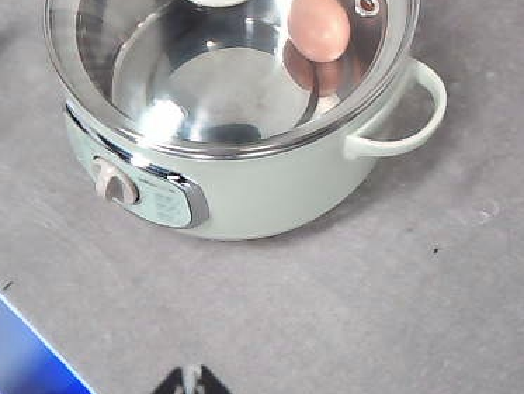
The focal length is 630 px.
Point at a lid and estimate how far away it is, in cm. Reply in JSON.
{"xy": [229, 31], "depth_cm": 52.6}
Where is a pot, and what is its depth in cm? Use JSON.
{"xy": [264, 185], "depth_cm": 39.5}
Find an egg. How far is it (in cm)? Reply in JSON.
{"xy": [321, 24], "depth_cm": 45.4}
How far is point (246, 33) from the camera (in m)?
0.524
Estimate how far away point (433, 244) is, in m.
0.478
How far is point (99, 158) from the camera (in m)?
0.421
